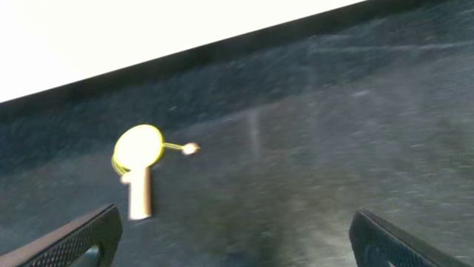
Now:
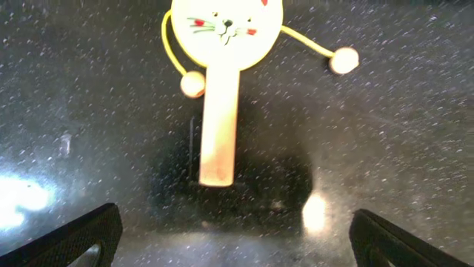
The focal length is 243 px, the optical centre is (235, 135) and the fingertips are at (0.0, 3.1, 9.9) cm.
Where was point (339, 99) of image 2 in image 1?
[196, 165]
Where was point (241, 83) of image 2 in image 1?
[150, 171]
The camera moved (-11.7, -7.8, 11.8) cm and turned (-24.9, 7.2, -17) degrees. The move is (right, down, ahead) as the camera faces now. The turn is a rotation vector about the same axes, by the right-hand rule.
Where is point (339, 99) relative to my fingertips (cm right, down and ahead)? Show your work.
Match in image 1: (196, 165)
Lens distortion: small
Without the rotation = (196, 165) rotated by (24.9, -7.2, 17) degrees = (170, 38)
Disparity in x = 170 - 339 = -169 px
Pixels from centre = 170 - 235 = -65 px
Depth = (focal length * move right - pixels from centre * move ahead) / disparity = (243 * (-11.7) - (-65) * 11.8) / (-169) = (-2843.1 - (-767)) / (-169) = -2076.1 / (-169) = 12.3 cm
Right of the camera = (x - centre x) * depth / focal length = (339 - 235) * 12.3 / 243 = 5.3 cm
Down from the camera = (y - centre y) * depth / focal length = (99 - 135) * 12.3 / 243 = -1.8 cm
From the fingertips = (right, down, depth) - fingertips = (5.3, -1.8, 12.3) - (0.0, 3.1, 9.9) = (5.3, -4.9, 2.4) cm
Between the fingers? no
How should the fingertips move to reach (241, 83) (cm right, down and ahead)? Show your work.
Match in image 1: (150, 171)
Lens distortion: small
Without the rotation = (150, 171) rotated by (24.9, -7.2, 17) degrees = (117, 28)
Disparity in x = 117 - 241 = -124 px
Pixels from centre = 117 - 235 = -118 px
Depth = (focal length * move right - pixels from centre * move ahead) / disparity = (243 * (-11.7) - (-118) * 11.8) / (-124) = (-2843.1 - (-1392.4)) / (-124) = -1450.7 / (-124) = 11.7 cm
Right of the camera = (x - centre x) * depth / focal length = (241 - 235) * 11.7 / 243 = 0.3 cm
Down from the camera = (y - centre y) * depth / focal length = (83 - 135) * 11.7 / 243 = -2.5 cm
From the fingertips = (right, down, depth) - fingertips = (0.3, -2.5, 11.7) - (0.0, 3.1, 9.9) = (0.3, -5.6, 1.8) cm
Between the fingers? no
